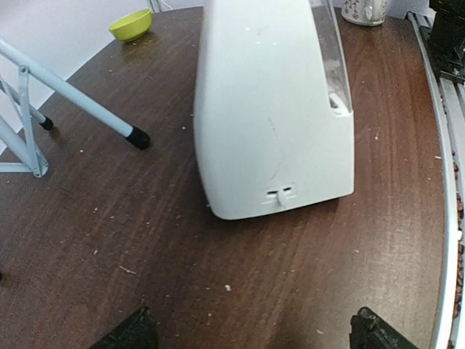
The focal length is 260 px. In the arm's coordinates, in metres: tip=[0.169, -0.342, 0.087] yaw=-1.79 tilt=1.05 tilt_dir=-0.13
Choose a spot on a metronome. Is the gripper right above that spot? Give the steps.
Metronome: at (268, 115)
Where the gripper would land: (270, 335)
Offset right in the picture ≈ 0.010 m
Offset up in the picture ≈ 0.107 m
Picture right, in the arm's axes = (cos(yaw), sin(yaw)) = (cos(-1.79), sin(-1.79)) = (-0.217, -0.976)
Picture up, in the arm's axes = (-sin(yaw), cos(yaw)) = (0.976, -0.217)
Move = offset right × picture right + offset up × picture up = 0.010 × (-0.217, -0.976) + 0.107 × (0.976, -0.217) = (0.102, -0.033) m
Target = tip + move = (0.169, -0.342) + (0.102, -0.033) = (0.271, -0.375) m
Distance to move = √(0.102² + (-0.033)²) = 0.107 m
Lined up (within 0.02 m)? 0.107 ≥ 0.02, so no
